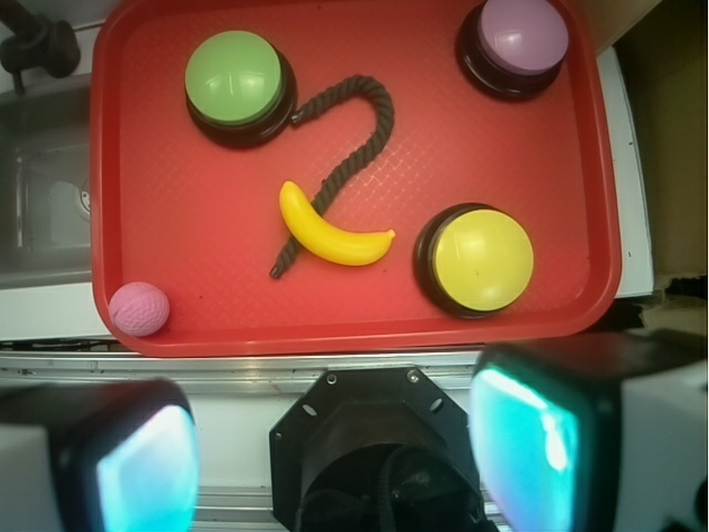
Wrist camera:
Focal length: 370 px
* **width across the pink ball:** 0.04 metres
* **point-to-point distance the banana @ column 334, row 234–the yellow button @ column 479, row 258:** 0.10 metres
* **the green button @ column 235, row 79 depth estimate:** 0.25 metres
